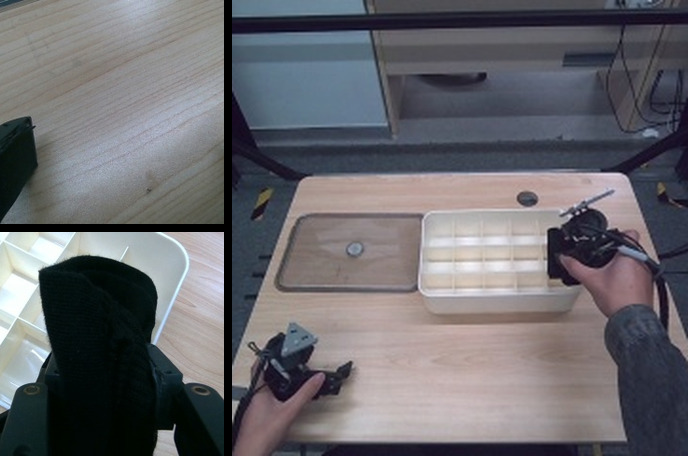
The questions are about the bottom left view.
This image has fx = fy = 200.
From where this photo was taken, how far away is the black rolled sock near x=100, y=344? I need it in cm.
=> 6.2 centimetres
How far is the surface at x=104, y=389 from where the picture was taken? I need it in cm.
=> 6.4 centimetres
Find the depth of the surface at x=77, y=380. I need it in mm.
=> 62 millimetres
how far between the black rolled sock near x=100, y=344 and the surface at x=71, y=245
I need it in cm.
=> 19.1 centimetres
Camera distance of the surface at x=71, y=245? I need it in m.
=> 0.215 metres
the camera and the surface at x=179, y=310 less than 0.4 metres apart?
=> yes
